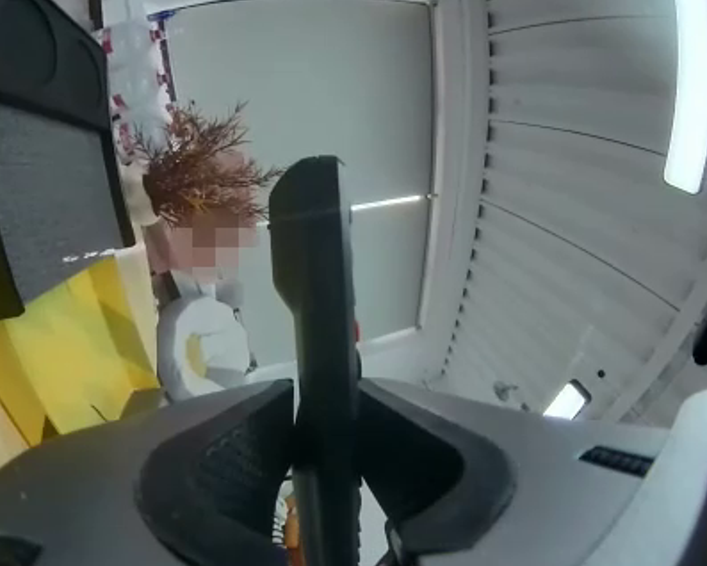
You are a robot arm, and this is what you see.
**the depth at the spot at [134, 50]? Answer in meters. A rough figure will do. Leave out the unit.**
0.9

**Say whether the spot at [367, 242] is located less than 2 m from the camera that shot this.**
no

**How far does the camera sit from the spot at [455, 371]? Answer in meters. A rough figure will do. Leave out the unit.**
3.4

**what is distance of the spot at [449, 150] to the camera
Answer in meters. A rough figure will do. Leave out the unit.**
2.1

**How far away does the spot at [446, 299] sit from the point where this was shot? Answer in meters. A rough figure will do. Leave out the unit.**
2.9

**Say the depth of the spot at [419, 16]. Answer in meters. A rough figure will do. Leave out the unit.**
1.6

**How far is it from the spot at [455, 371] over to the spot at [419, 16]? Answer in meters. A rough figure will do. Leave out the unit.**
3.8

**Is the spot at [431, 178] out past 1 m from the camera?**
yes

